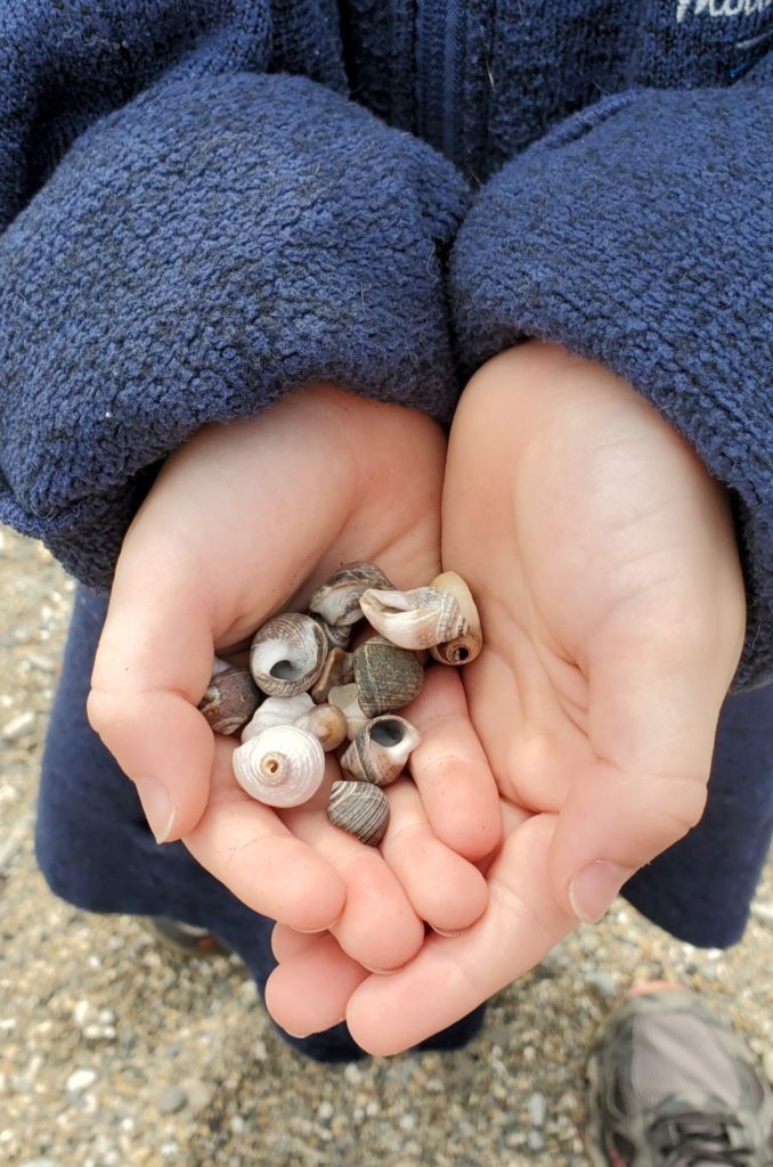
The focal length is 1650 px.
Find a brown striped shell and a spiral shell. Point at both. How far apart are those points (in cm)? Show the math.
Brown striped shell: pixel (346, 593), depth ≈ 30.1 cm
Spiral shell: pixel (424, 617), depth ≈ 29.1 cm
Gap in the image plane ≈ 1.5 cm
Depth gap = 30.1 - 29.1 = 1.0 cm
Distance = √(gap in the image plane² + depth gap²) = √(1.5² + 1.0²) = 1.8 cm
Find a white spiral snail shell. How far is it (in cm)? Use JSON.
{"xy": [281, 766], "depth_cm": 27.3}
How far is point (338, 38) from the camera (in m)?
0.306
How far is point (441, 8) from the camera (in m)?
0.300
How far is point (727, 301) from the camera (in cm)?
26.6
